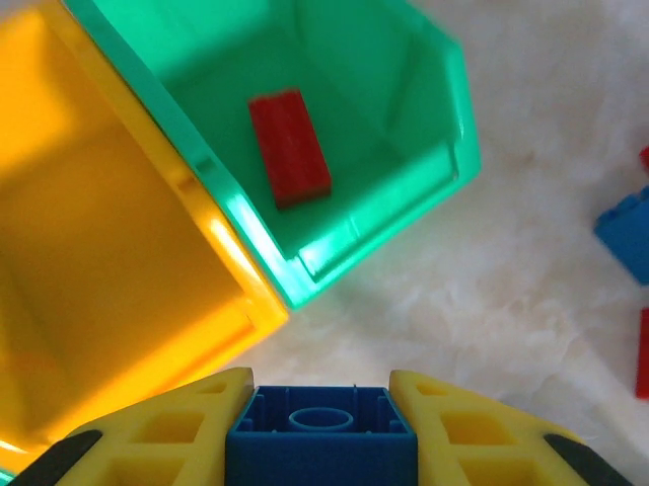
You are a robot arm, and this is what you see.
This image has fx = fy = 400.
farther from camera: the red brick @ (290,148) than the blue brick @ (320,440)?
yes
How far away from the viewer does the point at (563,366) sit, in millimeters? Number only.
203
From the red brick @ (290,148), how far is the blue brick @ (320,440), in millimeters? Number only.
173
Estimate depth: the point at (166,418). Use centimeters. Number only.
7.1
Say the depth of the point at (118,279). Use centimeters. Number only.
21.7
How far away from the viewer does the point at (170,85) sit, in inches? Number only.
9.8
